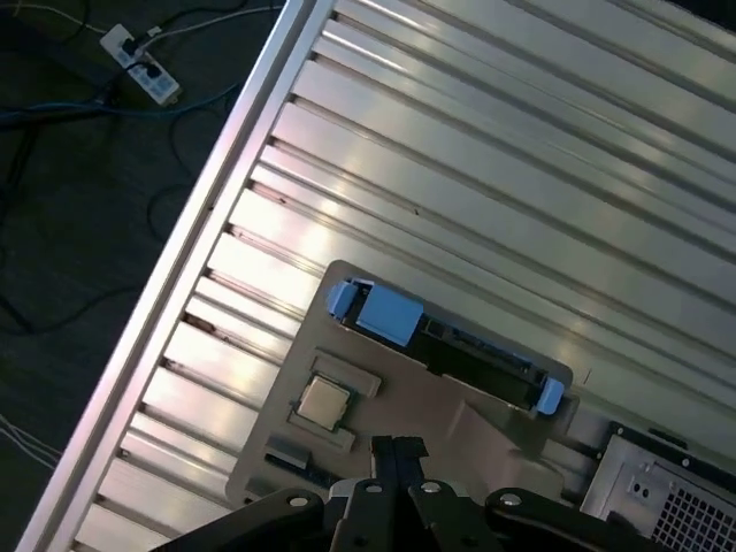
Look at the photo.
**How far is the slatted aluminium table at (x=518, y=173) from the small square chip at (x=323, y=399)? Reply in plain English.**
The real-world distance between the slatted aluminium table at (x=518, y=173) and the small square chip at (x=323, y=399) is approximately 24.3 cm.

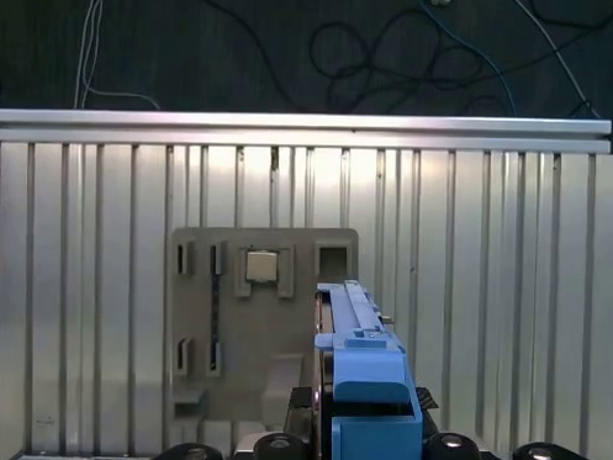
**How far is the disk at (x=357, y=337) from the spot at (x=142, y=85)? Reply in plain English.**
The real-world distance between the disk at (x=357, y=337) and the spot at (x=142, y=85) is approximately 143.3 cm.

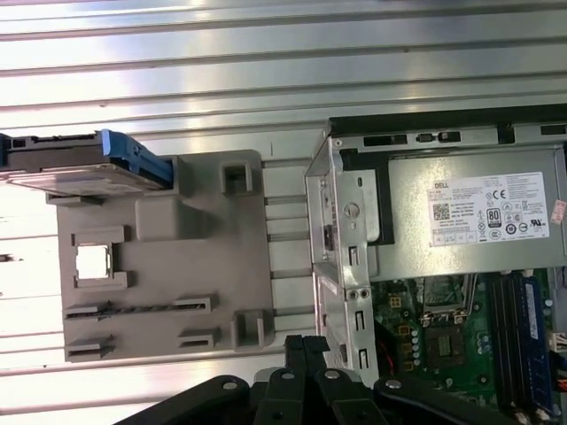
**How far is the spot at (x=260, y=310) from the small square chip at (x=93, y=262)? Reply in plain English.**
The real-world distance between the spot at (x=260, y=310) and the small square chip at (x=93, y=262) is approximately 17.6 cm.

